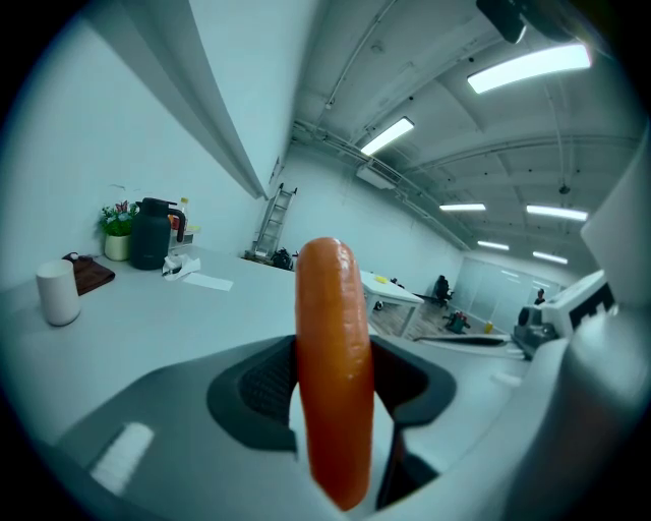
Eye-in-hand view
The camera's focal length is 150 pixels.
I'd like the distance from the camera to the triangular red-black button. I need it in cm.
I can't find the triangular red-black button in this picture.
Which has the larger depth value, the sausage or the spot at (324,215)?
The spot at (324,215).
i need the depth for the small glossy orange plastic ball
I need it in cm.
The camera can't see the small glossy orange plastic ball from here.
